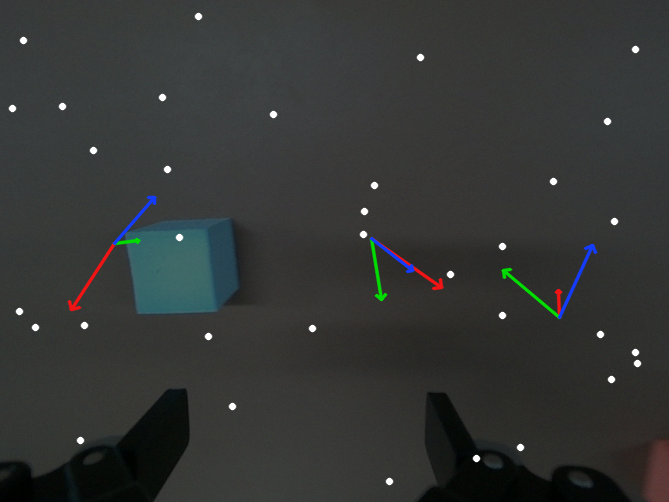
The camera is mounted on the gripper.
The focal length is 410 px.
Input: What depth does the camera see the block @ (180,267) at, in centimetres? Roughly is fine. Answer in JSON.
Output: {"value_cm": 28}
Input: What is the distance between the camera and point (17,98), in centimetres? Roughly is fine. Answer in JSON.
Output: {"value_cm": 32}
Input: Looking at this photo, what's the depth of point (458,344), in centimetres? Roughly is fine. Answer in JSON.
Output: {"value_cm": 35}
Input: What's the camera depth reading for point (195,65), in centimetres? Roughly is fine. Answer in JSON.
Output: {"value_cm": 31}
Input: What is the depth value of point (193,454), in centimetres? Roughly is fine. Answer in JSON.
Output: {"value_cm": 39}
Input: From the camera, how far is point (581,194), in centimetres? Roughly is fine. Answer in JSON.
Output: {"value_cm": 32}
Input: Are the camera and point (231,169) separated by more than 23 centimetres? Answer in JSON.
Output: {"value": true}
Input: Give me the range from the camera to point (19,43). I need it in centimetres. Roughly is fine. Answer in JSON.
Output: {"value_cm": 31}
